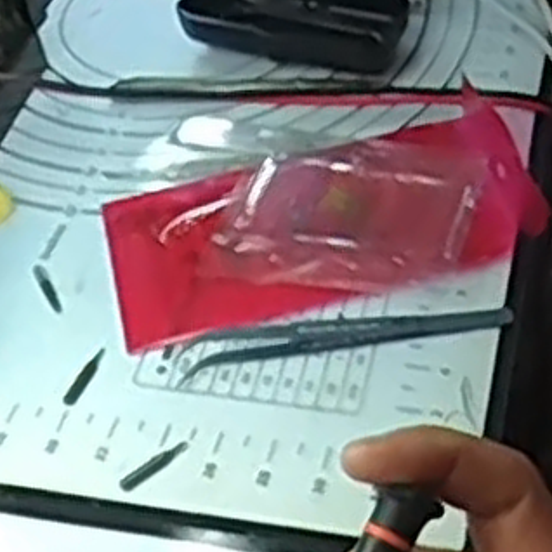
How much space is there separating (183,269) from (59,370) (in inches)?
2.45

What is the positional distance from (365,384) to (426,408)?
0.082 feet

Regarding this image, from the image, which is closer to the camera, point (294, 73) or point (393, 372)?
point (393, 372)

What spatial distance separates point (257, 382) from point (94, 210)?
0.122 meters

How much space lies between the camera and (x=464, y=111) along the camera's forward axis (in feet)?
1.708

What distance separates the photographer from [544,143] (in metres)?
0.582

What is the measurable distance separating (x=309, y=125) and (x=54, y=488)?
19.6cm

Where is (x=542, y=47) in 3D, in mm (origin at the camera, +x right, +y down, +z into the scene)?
(127, -109, 561)

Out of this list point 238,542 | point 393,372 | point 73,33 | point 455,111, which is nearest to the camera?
point 238,542

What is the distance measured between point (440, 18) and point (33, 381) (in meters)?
0.277

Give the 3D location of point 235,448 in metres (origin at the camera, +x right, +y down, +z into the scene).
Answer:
(-0.014, 0.061, 0.431)

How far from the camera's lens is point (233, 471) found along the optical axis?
42.4 cm

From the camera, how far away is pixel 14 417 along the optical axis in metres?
0.452

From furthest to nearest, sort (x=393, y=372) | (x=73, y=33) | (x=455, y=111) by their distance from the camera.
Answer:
(x=73, y=33), (x=455, y=111), (x=393, y=372)

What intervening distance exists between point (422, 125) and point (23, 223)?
17.7cm

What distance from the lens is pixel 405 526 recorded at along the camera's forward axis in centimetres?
28.4

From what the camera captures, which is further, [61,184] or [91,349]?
[61,184]

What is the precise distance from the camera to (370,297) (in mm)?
465

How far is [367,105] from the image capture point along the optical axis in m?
0.520

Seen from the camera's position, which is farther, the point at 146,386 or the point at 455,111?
the point at 455,111

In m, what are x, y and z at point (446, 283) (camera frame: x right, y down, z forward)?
(0.067, 0.003, 0.468)

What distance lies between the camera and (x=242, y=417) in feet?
1.438

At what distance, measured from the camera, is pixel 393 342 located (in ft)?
1.486
